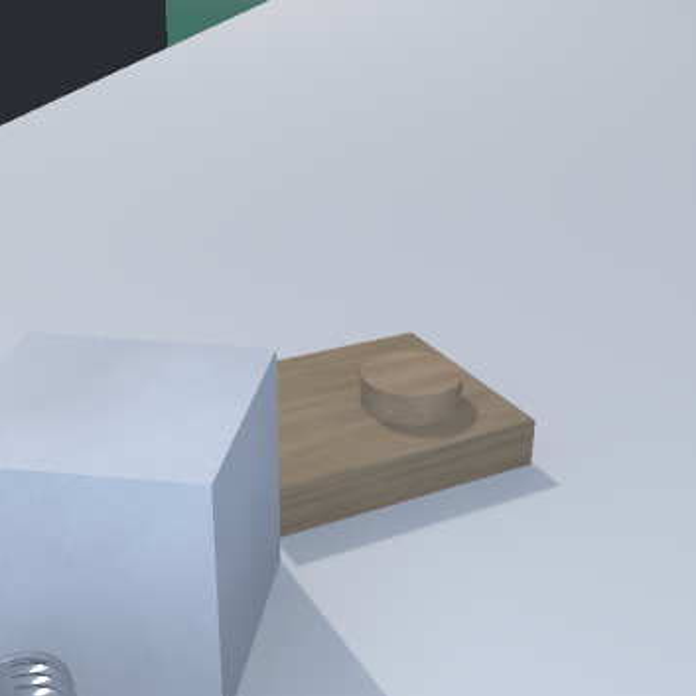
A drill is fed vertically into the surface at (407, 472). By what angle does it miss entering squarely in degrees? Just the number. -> 90
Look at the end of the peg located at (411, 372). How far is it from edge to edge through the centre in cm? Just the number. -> 2.4
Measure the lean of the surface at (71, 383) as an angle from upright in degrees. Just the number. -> 90
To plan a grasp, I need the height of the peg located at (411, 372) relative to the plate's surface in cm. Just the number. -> 0.7
